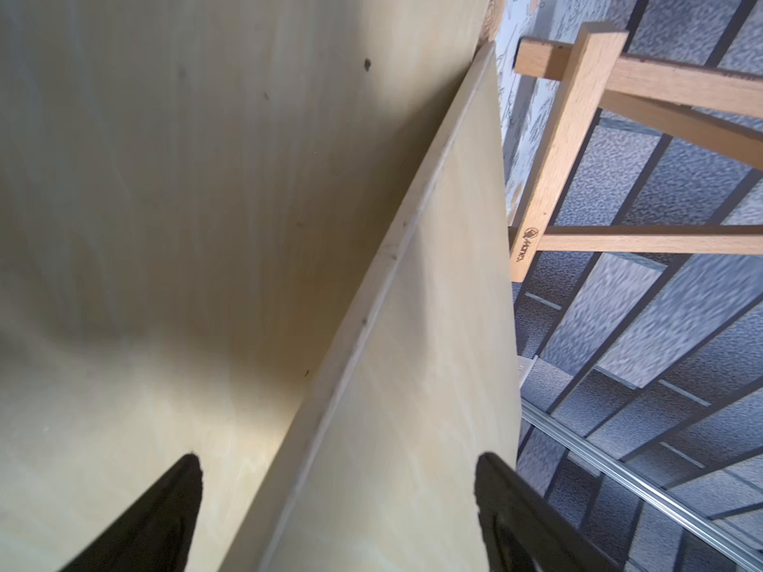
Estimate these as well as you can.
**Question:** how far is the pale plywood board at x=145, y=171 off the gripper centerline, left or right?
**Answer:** Something like 5 centimetres to the left.

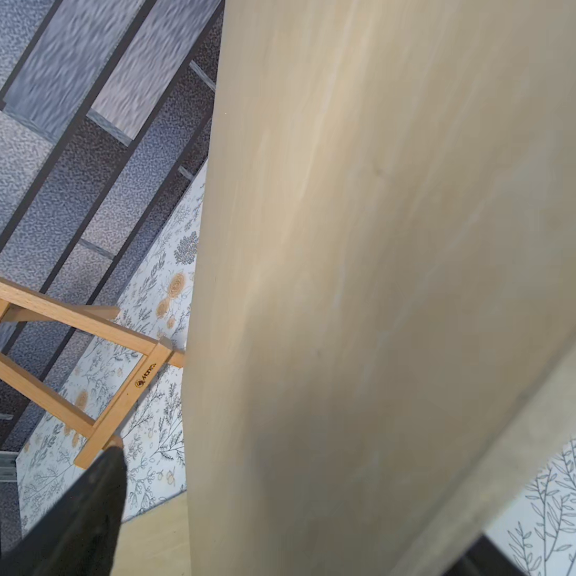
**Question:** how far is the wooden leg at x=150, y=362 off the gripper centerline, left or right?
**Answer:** Something like 12 centimetres to the left.

